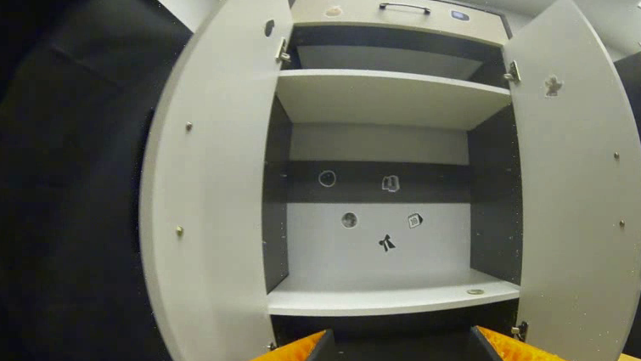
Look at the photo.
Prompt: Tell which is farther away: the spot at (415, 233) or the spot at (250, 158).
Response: spot at (415, 233)

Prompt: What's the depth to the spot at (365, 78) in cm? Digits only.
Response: 46.5

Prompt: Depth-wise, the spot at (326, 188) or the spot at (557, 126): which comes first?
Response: spot at (557, 126)

